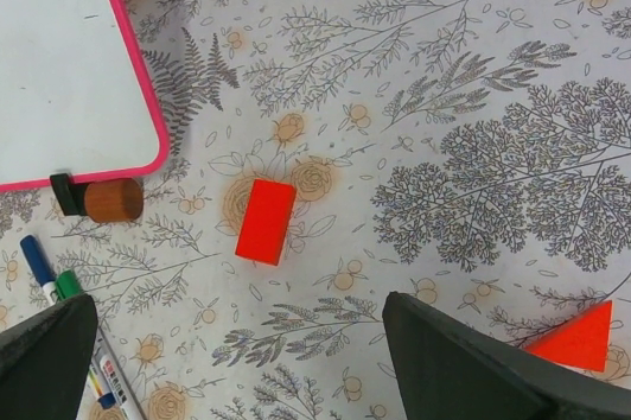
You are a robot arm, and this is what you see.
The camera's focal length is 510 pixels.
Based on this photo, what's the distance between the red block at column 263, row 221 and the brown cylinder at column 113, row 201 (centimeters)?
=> 10.2 cm
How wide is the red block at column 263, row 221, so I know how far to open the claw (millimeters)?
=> 30 mm
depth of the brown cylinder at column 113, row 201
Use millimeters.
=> 340 mm
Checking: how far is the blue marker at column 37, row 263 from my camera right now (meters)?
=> 0.375 m
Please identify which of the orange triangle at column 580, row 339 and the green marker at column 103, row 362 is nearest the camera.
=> the orange triangle
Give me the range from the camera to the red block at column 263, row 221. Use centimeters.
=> 31.9 cm
